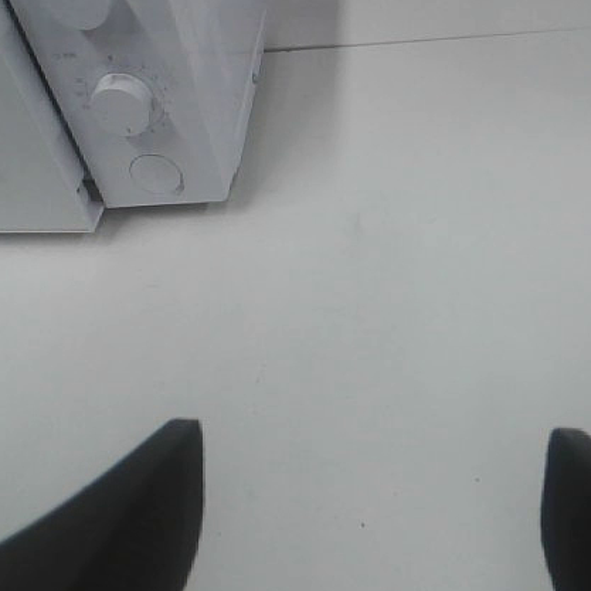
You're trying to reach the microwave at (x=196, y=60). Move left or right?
Left
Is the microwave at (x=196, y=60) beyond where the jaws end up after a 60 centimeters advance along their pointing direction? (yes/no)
No
